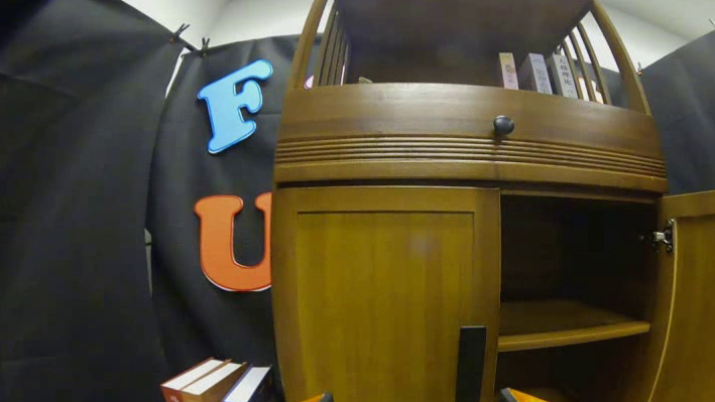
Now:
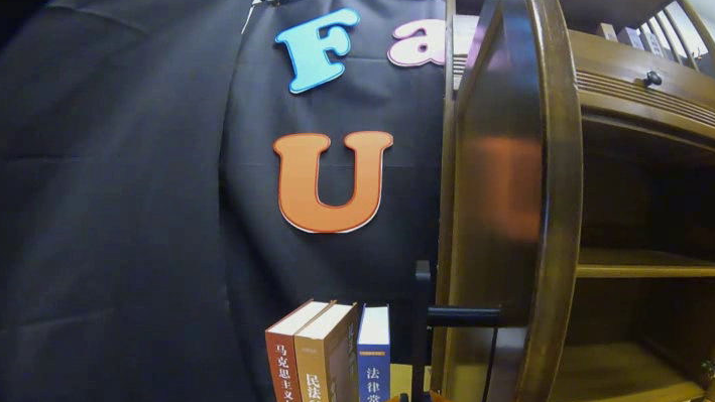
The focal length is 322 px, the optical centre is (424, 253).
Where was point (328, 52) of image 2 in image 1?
[242, 109]
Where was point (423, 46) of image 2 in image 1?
hidden
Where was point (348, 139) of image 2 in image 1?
[258, 200]
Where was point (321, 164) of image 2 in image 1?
[235, 225]
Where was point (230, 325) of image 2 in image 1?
[168, 372]
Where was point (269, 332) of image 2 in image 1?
[164, 386]
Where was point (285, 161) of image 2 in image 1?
[204, 223]
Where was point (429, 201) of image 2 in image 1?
hidden
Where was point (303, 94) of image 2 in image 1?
[219, 154]
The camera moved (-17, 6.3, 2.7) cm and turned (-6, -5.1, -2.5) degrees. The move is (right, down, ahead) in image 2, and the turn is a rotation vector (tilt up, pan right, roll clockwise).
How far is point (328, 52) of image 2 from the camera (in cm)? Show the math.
In image 1: (242, 109)
Lens distortion: too large to triangulate
Depth ≈ 70.1 cm
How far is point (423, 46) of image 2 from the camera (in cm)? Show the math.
In image 1: hidden, so can't triangulate
Depth ≈ 69.8 cm
